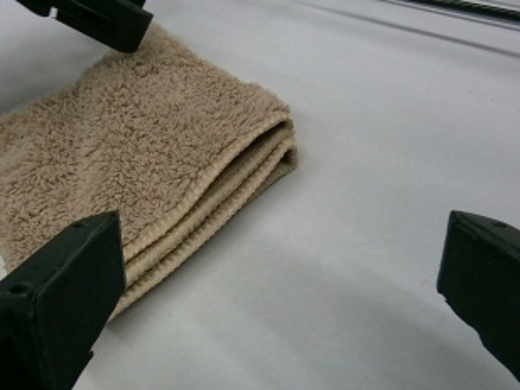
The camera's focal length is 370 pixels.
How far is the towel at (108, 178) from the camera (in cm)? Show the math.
Actual span ≈ 12.3 cm
Endpoints: (2, 254), (243, 83)
Apparent span = √((243 − 2)² + (254 − 83)²) = 296 px
Depth = focal length × actual span ÷ apparent span = 370 × 12.3 ÷ 296 = 15.4 cm
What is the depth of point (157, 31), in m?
0.213
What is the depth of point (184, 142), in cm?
15.8
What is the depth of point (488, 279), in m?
0.076
